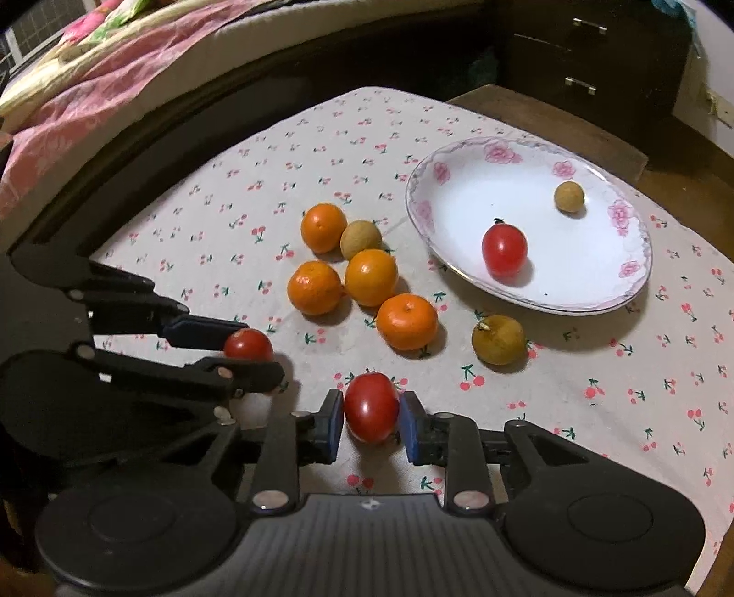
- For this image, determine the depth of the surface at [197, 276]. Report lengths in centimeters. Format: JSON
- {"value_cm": 24.8}
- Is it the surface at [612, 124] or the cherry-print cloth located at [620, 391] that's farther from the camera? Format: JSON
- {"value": "surface at [612, 124]"}
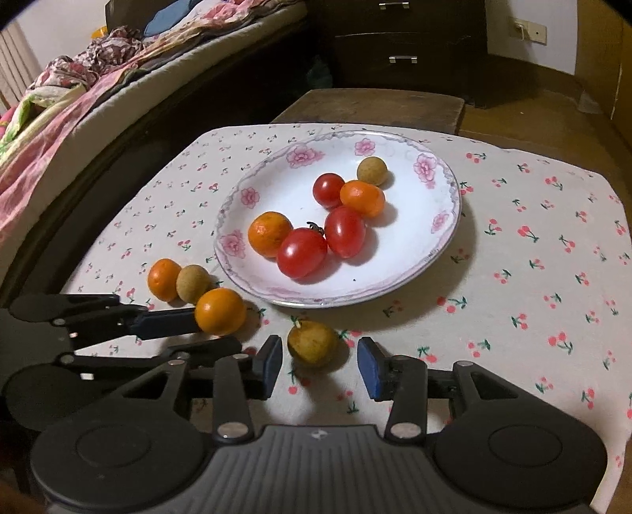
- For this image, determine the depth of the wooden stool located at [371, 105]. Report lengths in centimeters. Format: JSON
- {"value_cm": 37.6}
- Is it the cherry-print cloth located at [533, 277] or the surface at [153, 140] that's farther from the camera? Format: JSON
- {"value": "surface at [153, 140]"}
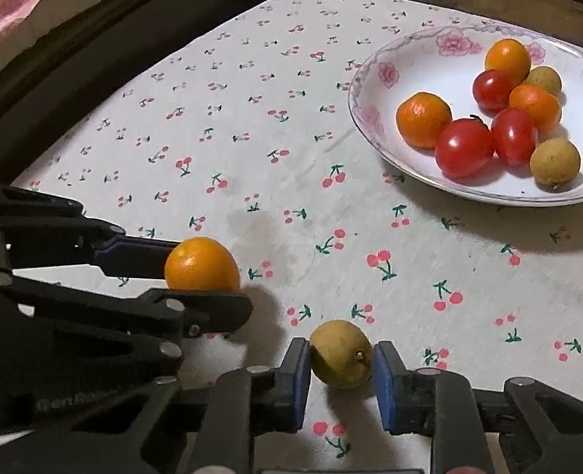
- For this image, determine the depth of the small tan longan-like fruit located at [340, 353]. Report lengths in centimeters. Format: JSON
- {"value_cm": 13.7}
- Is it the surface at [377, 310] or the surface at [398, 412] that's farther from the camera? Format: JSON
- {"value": "surface at [377, 310]"}
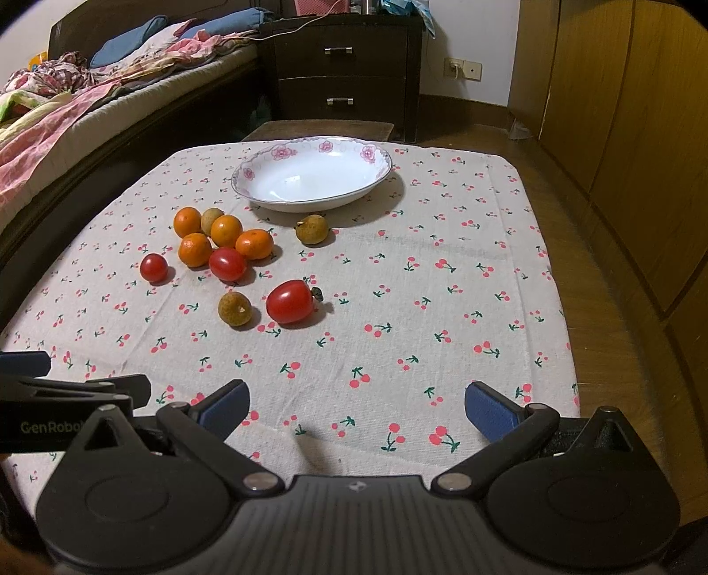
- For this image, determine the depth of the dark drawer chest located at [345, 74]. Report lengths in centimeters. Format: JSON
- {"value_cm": 92.9}
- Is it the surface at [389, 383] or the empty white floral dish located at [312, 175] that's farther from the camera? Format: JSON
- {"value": "empty white floral dish located at [312, 175]"}
